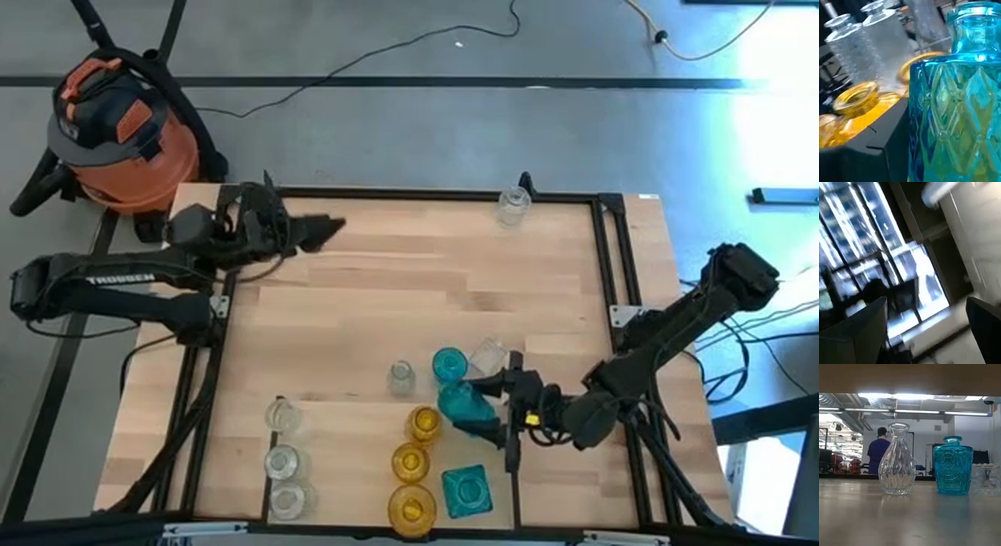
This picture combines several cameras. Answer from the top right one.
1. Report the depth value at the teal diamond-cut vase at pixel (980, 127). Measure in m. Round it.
0.07
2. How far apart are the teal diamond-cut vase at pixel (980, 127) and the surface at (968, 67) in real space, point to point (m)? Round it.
0.02
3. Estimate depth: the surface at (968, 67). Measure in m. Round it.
0.07
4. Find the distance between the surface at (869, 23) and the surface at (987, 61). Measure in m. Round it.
0.29
